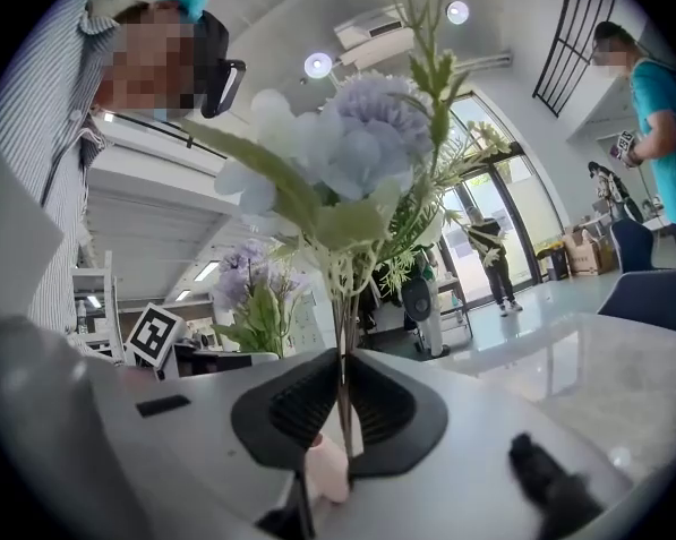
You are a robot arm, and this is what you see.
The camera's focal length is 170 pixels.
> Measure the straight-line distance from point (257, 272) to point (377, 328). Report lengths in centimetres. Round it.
Around 291 cm.
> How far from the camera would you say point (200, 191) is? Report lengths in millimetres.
Around 1482 mm.
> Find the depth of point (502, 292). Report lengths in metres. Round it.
Around 1.86 m.
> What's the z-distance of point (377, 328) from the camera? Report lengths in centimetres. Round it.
Around 283 cm.
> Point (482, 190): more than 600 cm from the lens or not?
Nope.
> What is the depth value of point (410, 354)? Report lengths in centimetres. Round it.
Around 215 cm.
